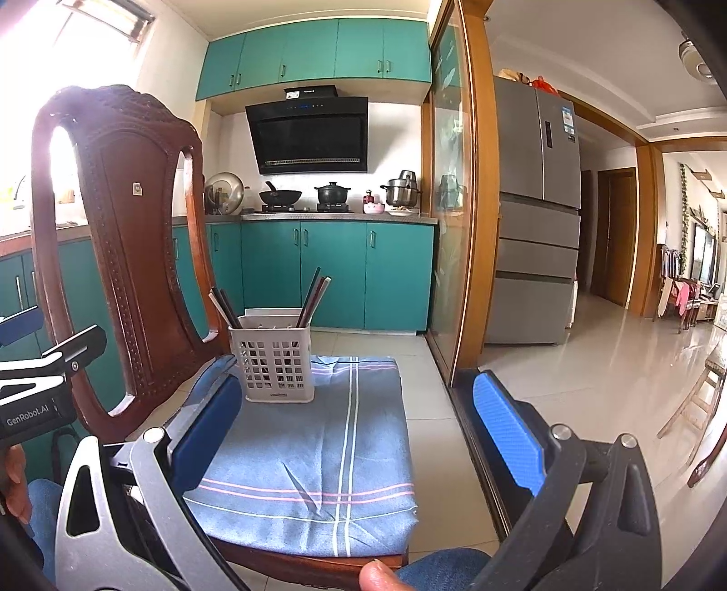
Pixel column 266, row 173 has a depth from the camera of 203.9 centimetres.
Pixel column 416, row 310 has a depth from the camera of 183.4 centimetres.
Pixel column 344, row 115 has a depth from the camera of 167.7 centimetres.
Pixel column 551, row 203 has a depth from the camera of 143.7 centimetres.
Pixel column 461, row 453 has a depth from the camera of 86.1 centimetres.
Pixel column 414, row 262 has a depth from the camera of 174.7 centimetres.
